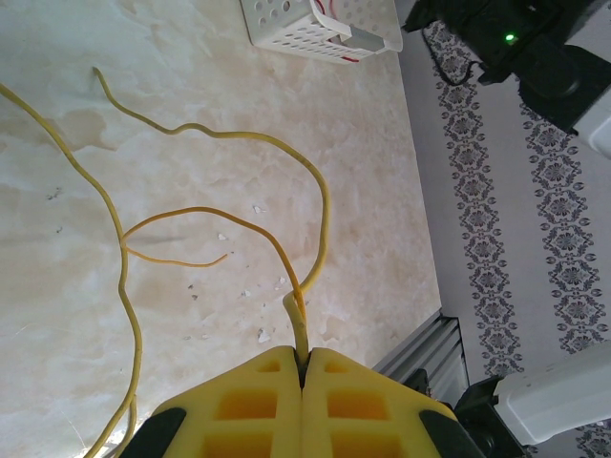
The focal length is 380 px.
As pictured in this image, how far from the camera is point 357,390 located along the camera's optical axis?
0.072 meters

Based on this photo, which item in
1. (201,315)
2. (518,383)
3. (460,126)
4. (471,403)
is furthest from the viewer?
(460,126)

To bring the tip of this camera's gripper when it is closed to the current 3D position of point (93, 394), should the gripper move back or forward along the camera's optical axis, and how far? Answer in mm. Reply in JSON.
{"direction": "forward", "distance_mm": 127}

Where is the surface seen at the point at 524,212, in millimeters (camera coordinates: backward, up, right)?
(-663, 35, 402)

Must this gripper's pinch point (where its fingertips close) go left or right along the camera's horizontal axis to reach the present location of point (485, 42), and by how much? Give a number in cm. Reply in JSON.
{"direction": "right", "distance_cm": 17.7}

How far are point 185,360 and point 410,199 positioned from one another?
48.3cm

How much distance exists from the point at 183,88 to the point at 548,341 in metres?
0.719

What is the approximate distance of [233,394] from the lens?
2.82 inches

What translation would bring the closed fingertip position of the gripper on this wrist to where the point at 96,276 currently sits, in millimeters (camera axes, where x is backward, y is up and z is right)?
(-138, 7, -127)

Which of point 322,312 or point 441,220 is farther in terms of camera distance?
point 441,220

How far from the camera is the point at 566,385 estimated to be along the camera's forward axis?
35.6cm

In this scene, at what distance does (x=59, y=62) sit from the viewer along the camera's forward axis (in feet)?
0.757

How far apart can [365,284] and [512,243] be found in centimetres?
36.4

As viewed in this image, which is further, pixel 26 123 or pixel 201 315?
pixel 201 315

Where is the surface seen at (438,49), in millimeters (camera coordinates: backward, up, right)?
(-717, 353, 269)

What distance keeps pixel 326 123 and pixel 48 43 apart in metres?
0.301

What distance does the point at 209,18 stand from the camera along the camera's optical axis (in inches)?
13.14

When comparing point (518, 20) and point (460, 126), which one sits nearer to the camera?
point (518, 20)

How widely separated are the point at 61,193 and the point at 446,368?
0.663m

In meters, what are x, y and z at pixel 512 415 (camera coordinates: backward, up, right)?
(-0.387, -0.191, 0.222)

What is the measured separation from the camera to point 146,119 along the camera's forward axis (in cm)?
27.1

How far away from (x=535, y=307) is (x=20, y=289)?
751 mm

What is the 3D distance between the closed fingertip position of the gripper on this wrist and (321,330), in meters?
0.317

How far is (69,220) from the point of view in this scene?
0.224 m

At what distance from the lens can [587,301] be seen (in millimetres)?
622

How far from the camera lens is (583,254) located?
618 mm

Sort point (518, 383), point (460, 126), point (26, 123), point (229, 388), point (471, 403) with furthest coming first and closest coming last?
point (460, 126), point (471, 403), point (518, 383), point (26, 123), point (229, 388)
